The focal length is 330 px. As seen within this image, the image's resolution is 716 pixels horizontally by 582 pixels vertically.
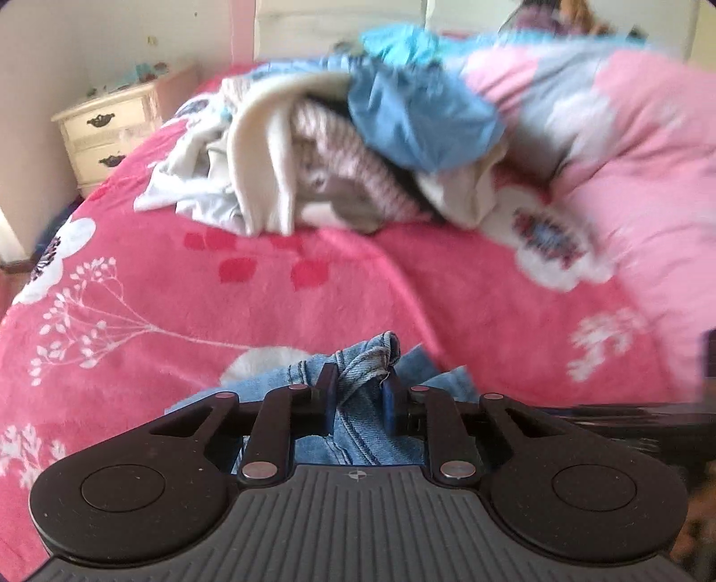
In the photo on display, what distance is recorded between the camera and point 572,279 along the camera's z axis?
38.8 centimetres

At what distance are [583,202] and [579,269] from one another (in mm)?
123

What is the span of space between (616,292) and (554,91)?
1.042ft

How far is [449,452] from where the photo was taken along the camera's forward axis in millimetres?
66

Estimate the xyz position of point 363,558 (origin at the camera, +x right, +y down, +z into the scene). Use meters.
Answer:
(0.001, 0.041, 0.040)

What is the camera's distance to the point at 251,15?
2.871 ft

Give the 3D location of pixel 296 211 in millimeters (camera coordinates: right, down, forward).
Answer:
(-79, -105, 409)

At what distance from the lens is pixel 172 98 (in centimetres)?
91.1

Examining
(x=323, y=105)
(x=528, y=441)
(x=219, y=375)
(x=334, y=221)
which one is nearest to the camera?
(x=528, y=441)

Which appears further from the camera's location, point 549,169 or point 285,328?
point 549,169

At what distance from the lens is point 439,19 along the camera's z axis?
0.884m

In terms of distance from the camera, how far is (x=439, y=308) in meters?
0.340

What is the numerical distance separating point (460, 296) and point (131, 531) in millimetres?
354

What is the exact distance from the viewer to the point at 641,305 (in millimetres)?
337

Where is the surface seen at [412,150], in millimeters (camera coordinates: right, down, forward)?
(58, -158, 344)

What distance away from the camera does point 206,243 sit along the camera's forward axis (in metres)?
0.398

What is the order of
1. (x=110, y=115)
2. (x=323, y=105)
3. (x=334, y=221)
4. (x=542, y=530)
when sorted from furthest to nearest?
(x=110, y=115) → (x=334, y=221) → (x=323, y=105) → (x=542, y=530)

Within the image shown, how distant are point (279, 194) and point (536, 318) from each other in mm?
343

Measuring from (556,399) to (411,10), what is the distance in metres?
1.264

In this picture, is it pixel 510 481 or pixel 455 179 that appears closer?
pixel 510 481

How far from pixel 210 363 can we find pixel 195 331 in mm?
44

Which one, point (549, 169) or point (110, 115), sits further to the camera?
point (110, 115)

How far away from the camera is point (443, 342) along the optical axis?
0.310 metres
